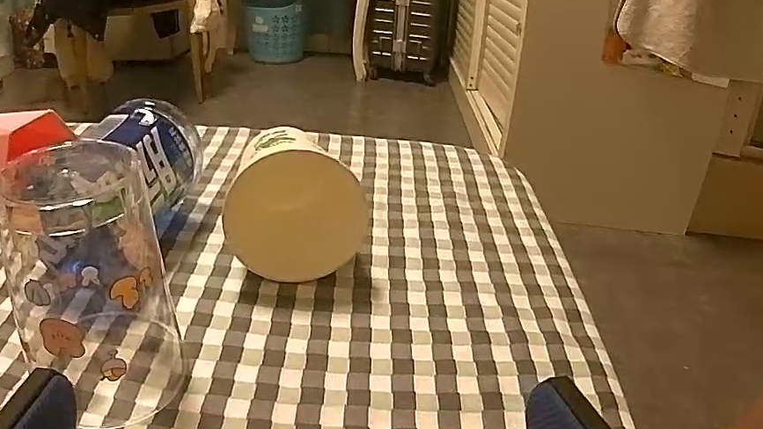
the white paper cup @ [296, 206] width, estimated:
7.4 centimeters.
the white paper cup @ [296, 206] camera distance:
26.1 centimeters.
